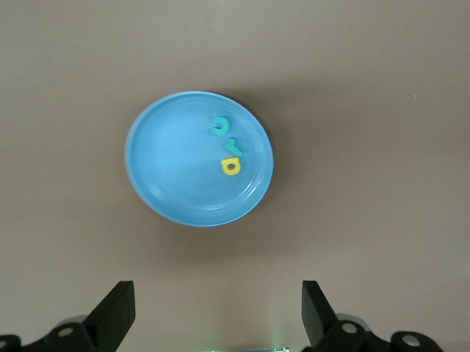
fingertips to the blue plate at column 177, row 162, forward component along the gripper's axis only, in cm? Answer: The approach-axis offset between the TCP and the blue plate at column 177, row 162 is 24.8 cm.
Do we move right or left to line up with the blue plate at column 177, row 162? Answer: Relative to the end effector, the blue plate at column 177, row 162 falls on the left.
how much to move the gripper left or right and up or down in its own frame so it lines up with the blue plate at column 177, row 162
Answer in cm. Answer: To center the blue plate at column 177, row 162 on the tool axis, the gripper moves 7.6 cm to the left and 6.5 cm up.
